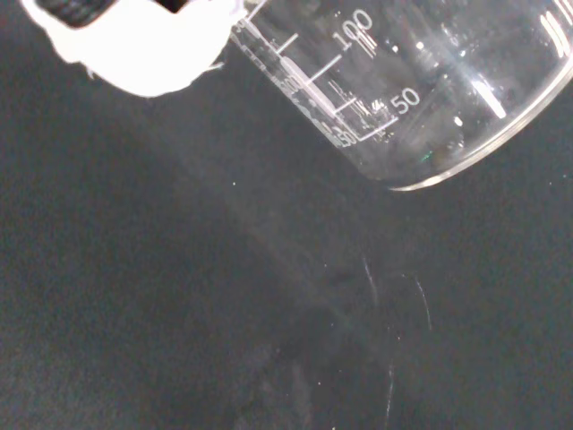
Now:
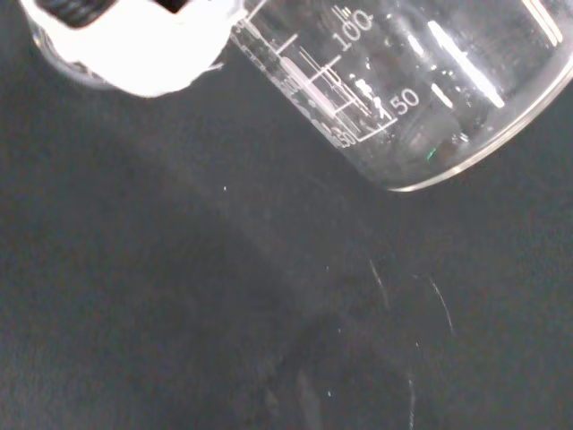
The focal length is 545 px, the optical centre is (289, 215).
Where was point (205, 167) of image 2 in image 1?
[215, 160]
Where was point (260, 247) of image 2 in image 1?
[264, 243]
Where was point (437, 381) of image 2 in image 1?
[413, 371]
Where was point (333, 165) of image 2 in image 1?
[336, 164]
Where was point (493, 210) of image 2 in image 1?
[476, 214]
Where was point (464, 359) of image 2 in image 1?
[438, 352]
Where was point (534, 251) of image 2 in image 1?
[508, 253]
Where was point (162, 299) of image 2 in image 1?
[168, 292]
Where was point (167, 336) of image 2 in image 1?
[172, 327]
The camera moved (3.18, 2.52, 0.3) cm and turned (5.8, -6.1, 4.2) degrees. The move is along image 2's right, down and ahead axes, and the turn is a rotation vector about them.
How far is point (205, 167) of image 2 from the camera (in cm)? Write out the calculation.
Match in image 1: (215, 160)
Lens distortion: small
With the camera's turn undone = (215, 160) rotated by (-5.8, 6.1, -4.2) degrees = (272, 219)
Shift in x = 272 − 205 = 67 px
Pixels from centre = 272 − 289 = -17 px
Depth = (focal length × move right − pixels from centre × move ahead) ÷ shift = (545 × 3.18 − (-17) × 0.3) ÷ 67 = (1733.1 − (-5.1)) ÷ 67 = 1738.2 ÷ 67 = 25.9 cm
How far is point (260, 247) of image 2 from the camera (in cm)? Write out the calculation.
Match in image 1: (264, 243)
Lens distortion: small
With the camera's turn undone = (264, 243) rotated by (-5.8, 6.1, -4.2) degrees = (326, 298)
Shift in x = 326 − 260 = 66 px
Pixels from centre = 326 − 289 = 37 px
Depth = (focal length × move right − pixels from centre × move ahead) ÷ shift = (545 × 3.18 − 37 × 0.3) ÷ 66 = (1733.1 − 11.1) ÷ 66 = 1722 ÷ 66 = 26.1 cm
